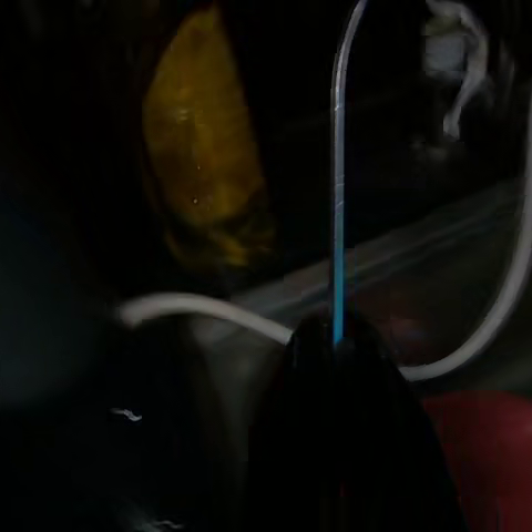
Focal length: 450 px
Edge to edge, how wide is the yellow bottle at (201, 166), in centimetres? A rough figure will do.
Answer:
Just about 7 cm.
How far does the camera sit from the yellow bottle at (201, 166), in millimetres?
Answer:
302 mm from the camera.
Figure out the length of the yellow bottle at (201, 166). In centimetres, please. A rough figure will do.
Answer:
Estimated 16 cm.
